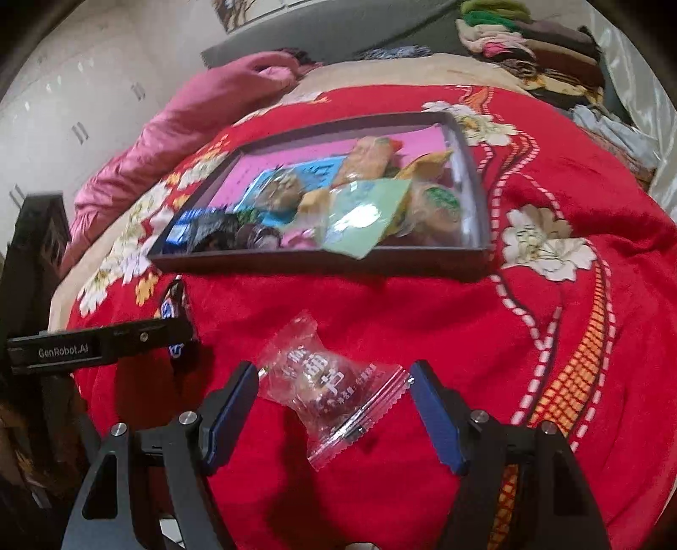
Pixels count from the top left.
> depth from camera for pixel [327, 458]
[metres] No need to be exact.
0.11 metres
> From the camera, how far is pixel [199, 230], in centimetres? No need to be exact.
20 centimetres
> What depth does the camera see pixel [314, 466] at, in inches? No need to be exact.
4 inches
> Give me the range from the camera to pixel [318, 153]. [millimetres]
284 millimetres
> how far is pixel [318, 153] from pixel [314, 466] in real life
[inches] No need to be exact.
12 inches
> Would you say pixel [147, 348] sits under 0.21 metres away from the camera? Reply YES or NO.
YES
